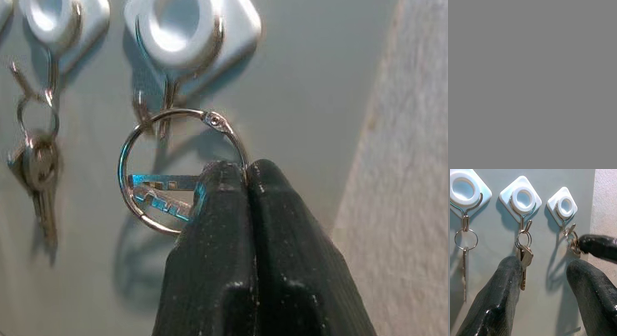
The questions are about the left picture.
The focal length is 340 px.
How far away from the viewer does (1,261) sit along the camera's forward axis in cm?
18.6

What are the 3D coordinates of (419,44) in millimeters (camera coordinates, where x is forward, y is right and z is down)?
(79, 45, -29)

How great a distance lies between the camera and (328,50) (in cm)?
8.7

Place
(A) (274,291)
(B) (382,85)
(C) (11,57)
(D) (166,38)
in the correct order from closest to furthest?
1. (A) (274,291)
2. (B) (382,85)
3. (D) (166,38)
4. (C) (11,57)

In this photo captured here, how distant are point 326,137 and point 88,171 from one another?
9.6 cm

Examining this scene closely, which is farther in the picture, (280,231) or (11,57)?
(11,57)

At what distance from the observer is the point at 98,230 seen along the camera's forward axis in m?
0.142

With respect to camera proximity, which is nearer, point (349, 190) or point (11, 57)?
point (349, 190)

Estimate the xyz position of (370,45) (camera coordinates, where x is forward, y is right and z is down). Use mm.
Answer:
(83, 36, -30)

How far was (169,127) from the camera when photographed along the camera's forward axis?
4.57 inches

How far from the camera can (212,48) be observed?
9.7 cm

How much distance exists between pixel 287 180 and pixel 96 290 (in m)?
0.104

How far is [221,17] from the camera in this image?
9.6 centimetres

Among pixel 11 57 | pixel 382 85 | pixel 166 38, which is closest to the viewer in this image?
pixel 382 85

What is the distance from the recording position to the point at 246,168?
10.2cm

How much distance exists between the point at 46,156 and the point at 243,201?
0.100 m

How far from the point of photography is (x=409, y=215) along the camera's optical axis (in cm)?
8.8

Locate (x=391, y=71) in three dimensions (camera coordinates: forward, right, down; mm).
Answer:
(83, 41, -24)

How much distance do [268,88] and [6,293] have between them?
0.189 meters

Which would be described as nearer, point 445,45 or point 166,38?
point 445,45

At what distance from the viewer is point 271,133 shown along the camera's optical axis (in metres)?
0.098

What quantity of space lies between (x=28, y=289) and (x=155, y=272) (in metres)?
0.093
